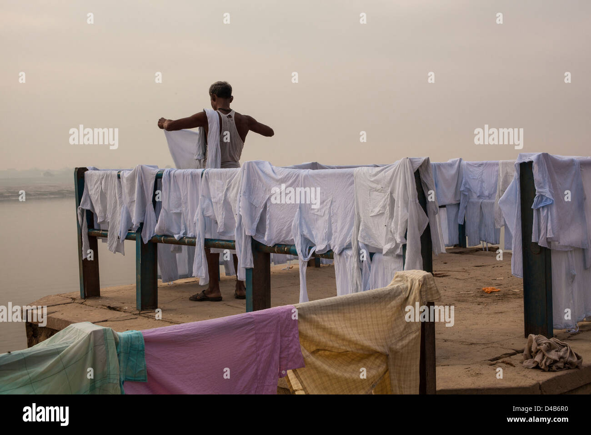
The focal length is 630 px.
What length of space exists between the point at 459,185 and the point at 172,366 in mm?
8656

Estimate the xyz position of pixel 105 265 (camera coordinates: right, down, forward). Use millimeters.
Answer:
(-2964, 747, 9820)

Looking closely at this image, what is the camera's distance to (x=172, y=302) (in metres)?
7.00

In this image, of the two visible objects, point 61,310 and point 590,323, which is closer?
point 590,323

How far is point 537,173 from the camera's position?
4617mm

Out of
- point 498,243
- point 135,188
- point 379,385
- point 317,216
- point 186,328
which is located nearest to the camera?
point 186,328

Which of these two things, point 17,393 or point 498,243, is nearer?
point 17,393

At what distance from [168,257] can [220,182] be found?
241 cm

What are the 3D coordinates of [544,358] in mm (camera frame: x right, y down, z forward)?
(1614, 912, 4086)

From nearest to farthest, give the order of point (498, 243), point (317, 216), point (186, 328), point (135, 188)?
1. point (186, 328)
2. point (317, 216)
3. point (135, 188)
4. point (498, 243)

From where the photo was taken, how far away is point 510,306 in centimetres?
618

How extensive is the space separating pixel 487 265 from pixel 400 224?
17.7ft

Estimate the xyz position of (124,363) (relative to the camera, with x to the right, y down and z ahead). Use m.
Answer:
(-0.63, 0.53, 2.30)

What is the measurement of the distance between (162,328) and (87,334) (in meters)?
0.33

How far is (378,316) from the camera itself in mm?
3055

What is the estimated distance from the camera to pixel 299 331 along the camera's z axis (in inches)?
110

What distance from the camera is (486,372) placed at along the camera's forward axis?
13.3 ft

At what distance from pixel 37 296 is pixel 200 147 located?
3.44m

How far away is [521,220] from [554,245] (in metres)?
0.31

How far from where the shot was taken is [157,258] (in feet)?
25.0

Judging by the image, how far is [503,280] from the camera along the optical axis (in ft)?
25.4

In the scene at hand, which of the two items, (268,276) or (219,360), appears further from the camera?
(268,276)

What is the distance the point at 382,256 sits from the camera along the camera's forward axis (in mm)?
4492
